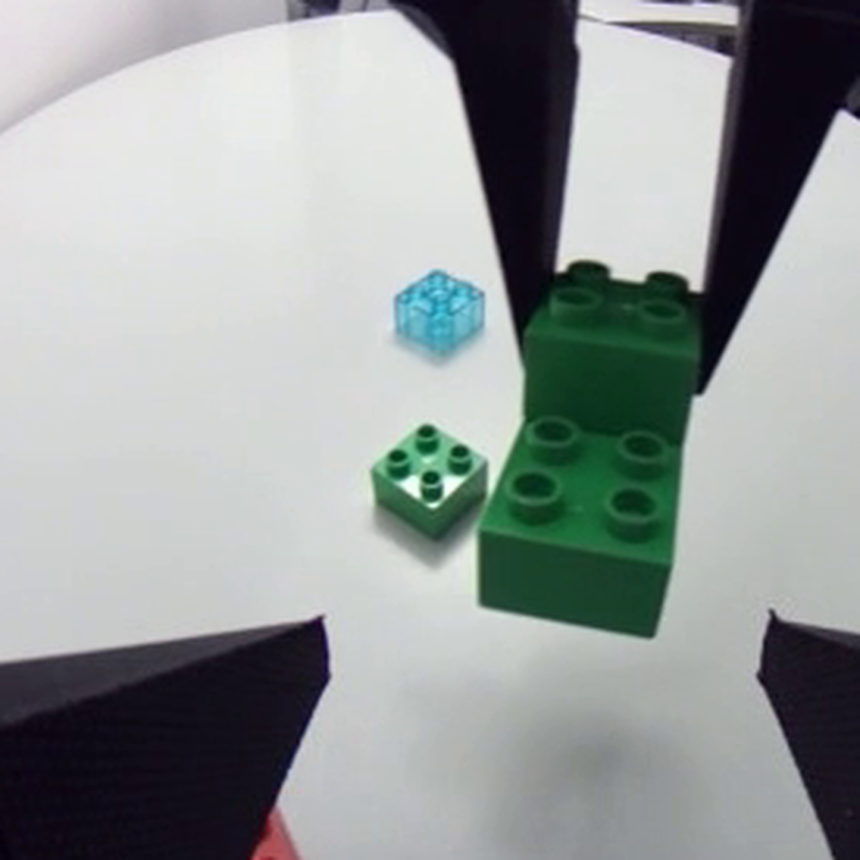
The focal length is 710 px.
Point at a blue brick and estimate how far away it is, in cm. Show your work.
Location: (436, 308)
Endpoints: (401, 291), (477, 333)
Size in the image = sqrt((477 - 401)**2 + (333 - 291)**2) = 87 px
Physical size ~ 4.2 cm
Depth = focal length * physical size / size in the image = 710 * 4.2 / 87 = 34.3 cm
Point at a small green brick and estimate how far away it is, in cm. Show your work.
Location: (430, 476)
Endpoints: (405, 518), (455, 442)
Size in the image = sqrt((455 - 405)**2 + (518 - 442)**2) = 91 px
Physical size ~ 3.3 cm
Depth = focal length * physical size / size in the image = 710 * 3.3 / 91 = 25.7 cm
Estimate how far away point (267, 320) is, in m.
0.341
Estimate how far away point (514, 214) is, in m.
0.126
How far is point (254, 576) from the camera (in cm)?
24.0
